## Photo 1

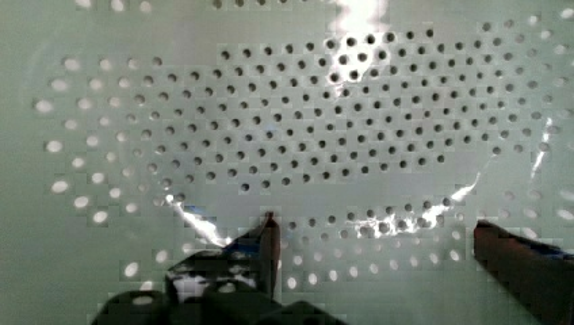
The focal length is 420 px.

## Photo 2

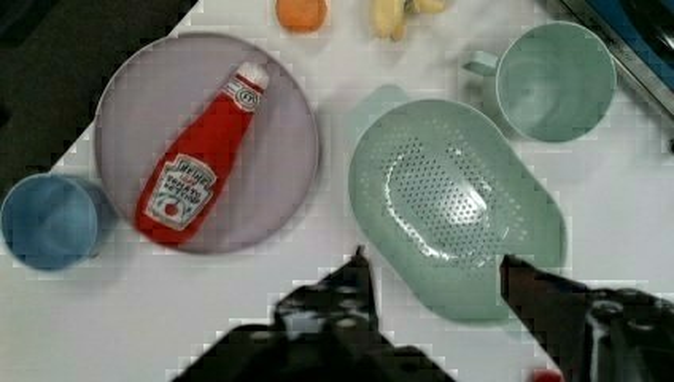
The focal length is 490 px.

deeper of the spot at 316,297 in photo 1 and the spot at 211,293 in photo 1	The spot at 316,297 in photo 1
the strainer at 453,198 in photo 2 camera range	52.8 cm
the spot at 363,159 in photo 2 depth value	52.1 cm
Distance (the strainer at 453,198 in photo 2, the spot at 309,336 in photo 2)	43.6 cm
